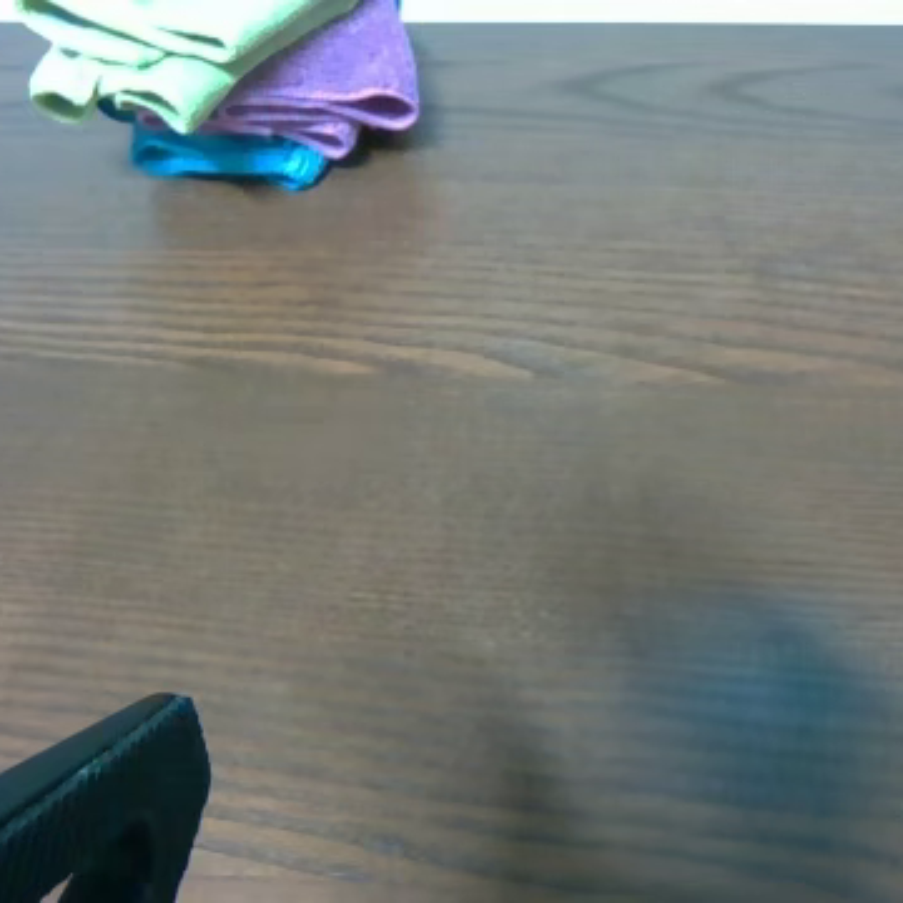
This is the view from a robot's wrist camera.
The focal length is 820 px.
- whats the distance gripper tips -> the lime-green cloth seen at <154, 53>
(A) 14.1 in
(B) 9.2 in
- A
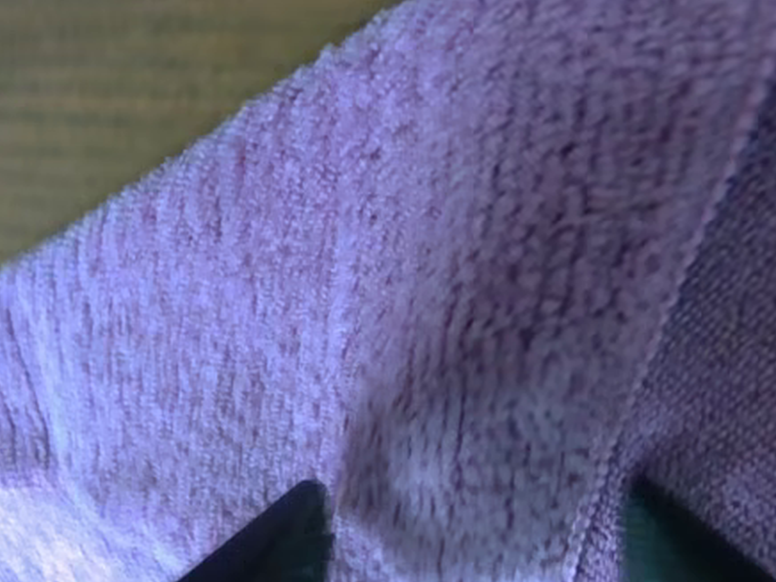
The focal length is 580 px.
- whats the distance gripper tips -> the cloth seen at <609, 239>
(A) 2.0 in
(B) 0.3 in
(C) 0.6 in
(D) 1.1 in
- A
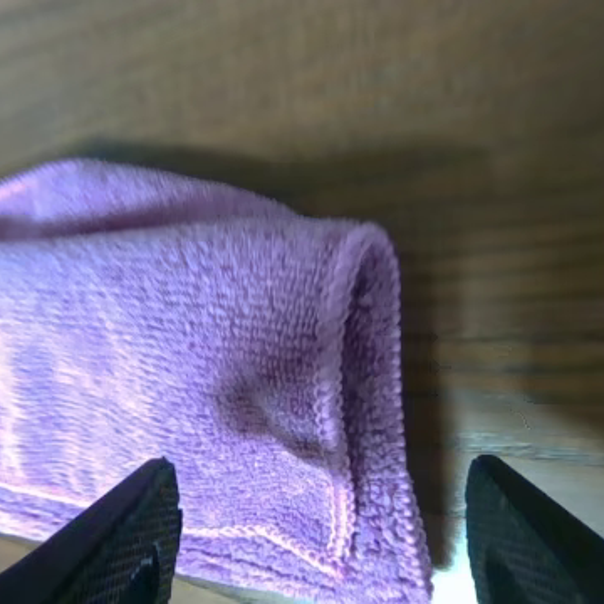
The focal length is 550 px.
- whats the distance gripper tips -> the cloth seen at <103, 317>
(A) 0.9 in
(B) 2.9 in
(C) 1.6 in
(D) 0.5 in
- B
